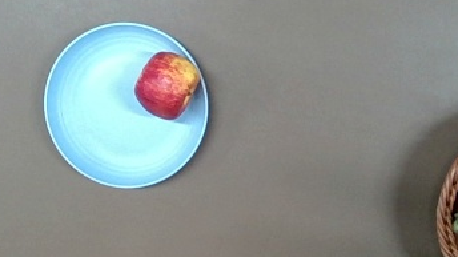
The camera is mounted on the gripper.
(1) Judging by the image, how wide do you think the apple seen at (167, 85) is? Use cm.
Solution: Just about 6.5 centimetres.
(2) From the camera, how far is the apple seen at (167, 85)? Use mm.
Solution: The apple seen at (167, 85) sits about 563 millimetres away.
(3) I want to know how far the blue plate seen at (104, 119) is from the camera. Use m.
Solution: About 0.643 metres.
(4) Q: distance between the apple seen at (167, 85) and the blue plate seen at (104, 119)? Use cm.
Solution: 11.9 centimetres
